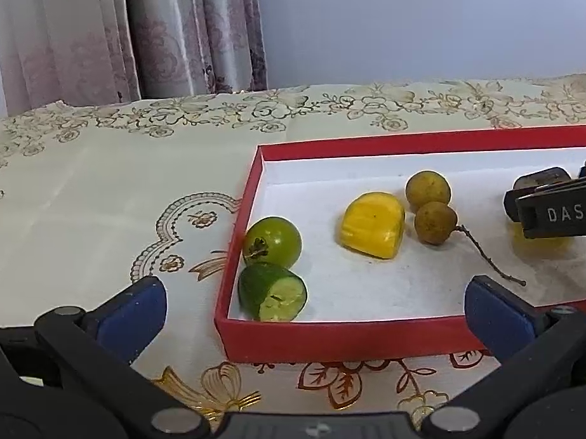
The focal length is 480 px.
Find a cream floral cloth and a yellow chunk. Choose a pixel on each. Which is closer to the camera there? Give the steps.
Cream floral cloth: at (58, 204), depth ≈ 37.6 cm
Yellow chunk: at (371, 227), depth ≈ 28.7 cm
Comparison: 28.7 < 37.6
Closer: yellow chunk
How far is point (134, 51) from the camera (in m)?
0.843
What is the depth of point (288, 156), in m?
0.373
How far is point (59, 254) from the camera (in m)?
0.313
